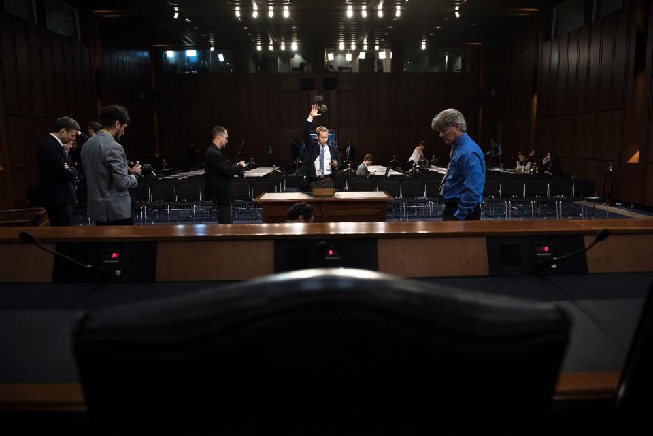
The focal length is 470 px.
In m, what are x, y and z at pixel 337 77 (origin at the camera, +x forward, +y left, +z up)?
(18.42, -0.44, 5.50)

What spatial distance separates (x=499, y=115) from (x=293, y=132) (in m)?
7.95

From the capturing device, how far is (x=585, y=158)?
12.2 metres

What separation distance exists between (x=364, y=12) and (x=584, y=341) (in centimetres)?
1363

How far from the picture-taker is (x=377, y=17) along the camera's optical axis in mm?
14484

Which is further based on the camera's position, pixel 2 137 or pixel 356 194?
pixel 2 137

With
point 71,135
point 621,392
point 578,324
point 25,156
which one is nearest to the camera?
point 621,392

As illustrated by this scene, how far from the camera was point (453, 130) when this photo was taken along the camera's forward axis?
11.9ft

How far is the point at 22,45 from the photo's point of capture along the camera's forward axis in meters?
10.3

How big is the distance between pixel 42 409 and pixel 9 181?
35.7ft

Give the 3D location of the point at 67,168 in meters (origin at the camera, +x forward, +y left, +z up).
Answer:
(4.52, 2.49, 0.48)

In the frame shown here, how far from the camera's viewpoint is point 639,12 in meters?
10.0

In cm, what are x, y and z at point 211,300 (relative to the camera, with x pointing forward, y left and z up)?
(44, 11, -8)

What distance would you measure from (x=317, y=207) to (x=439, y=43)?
15.8 meters

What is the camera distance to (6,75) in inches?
382

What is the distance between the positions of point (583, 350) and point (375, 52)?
765 inches

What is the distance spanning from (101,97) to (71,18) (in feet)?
7.19

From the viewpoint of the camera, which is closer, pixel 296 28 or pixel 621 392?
pixel 621 392

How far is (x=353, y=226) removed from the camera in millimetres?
2150

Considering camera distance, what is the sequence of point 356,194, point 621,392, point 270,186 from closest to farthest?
point 621,392 < point 356,194 < point 270,186

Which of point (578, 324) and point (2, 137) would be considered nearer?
point (578, 324)

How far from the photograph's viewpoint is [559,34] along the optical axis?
14.0m

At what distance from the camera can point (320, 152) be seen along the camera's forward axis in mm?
6082
